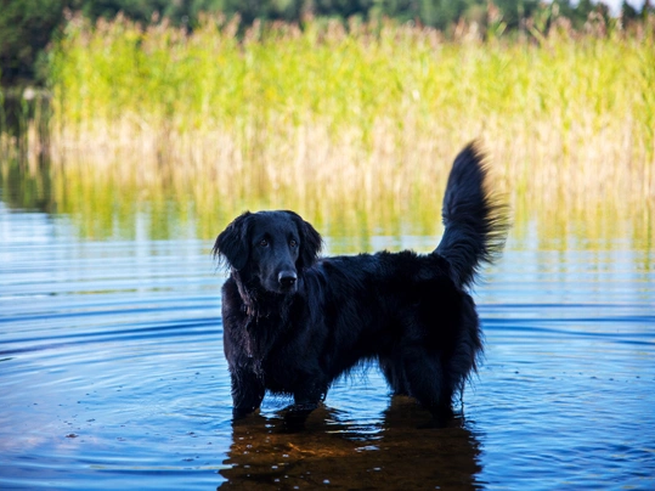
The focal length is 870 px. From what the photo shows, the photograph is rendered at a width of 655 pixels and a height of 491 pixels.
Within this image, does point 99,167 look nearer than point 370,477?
No

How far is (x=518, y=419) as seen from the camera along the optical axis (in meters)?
4.89

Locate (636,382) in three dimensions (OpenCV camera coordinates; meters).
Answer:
(1.97, 0.87, 5.58)

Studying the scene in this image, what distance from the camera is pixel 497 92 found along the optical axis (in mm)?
14620

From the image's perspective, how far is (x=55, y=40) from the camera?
21.4m

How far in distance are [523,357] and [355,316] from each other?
1828 millimetres

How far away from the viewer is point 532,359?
619 cm

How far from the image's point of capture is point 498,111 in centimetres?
1466

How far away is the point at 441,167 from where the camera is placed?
15.5m

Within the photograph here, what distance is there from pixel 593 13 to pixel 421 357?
32.2ft

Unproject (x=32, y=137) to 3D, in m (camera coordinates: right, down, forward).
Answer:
(-7.24, -2.64, 21.31)

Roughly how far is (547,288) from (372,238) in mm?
2579

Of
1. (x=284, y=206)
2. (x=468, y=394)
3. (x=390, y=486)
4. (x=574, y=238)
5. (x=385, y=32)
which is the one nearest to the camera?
(x=390, y=486)

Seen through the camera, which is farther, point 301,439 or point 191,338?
point 191,338

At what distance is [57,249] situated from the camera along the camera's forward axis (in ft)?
33.3

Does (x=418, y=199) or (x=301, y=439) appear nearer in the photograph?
(x=301, y=439)

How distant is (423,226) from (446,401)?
6.15 metres

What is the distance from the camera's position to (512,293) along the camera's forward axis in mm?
8128

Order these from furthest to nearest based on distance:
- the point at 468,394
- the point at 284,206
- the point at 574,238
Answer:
the point at 284,206 → the point at 574,238 → the point at 468,394

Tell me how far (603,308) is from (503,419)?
9.89 ft

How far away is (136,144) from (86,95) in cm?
177

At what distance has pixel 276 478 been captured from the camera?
4.10m

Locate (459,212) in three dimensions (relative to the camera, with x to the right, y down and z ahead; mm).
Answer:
(832, -210, 5474)
